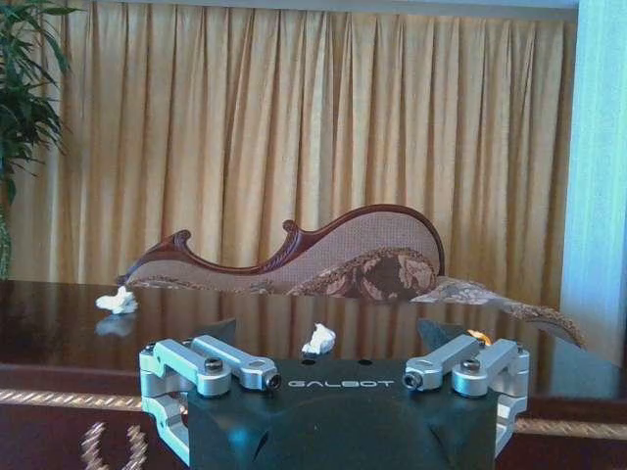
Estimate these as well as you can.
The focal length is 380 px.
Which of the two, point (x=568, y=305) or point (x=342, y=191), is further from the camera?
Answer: It would be point (x=342, y=191).
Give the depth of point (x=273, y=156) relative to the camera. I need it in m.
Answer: Close to 2.53 metres.
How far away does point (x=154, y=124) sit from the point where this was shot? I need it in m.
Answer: The camera is 2.50 metres from point (x=154, y=124).
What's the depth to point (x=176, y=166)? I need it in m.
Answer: That's 2.53 metres.
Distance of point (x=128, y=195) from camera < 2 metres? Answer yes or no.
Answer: no
